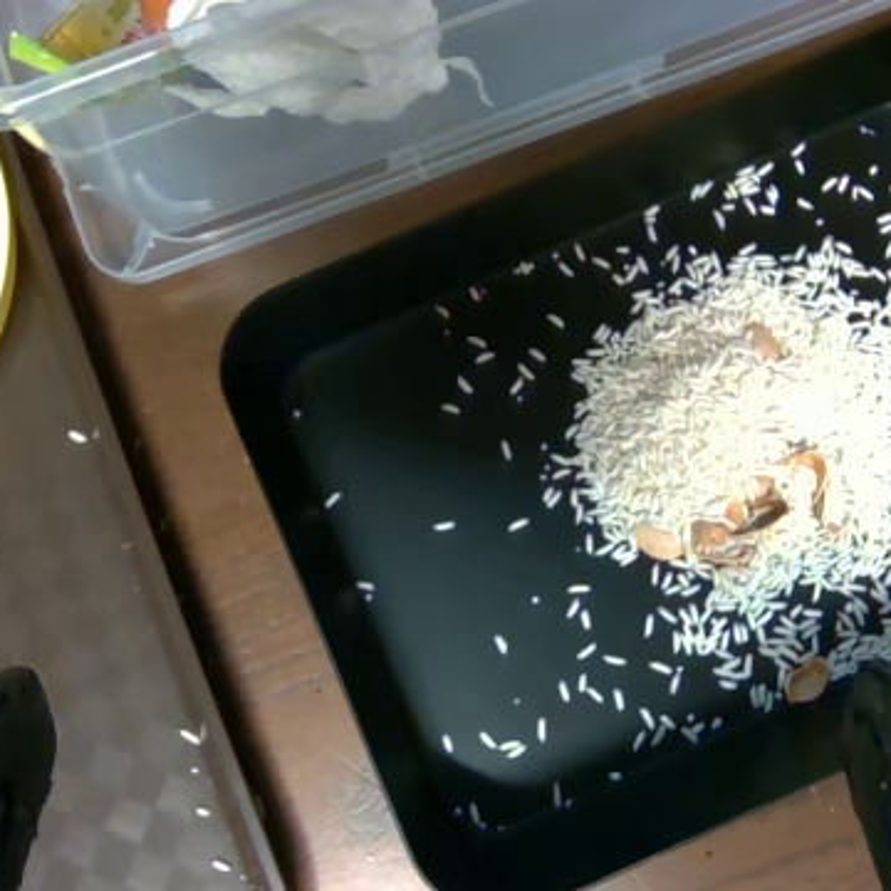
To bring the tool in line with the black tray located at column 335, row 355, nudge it left.
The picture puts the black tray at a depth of 27.4 centimeters.
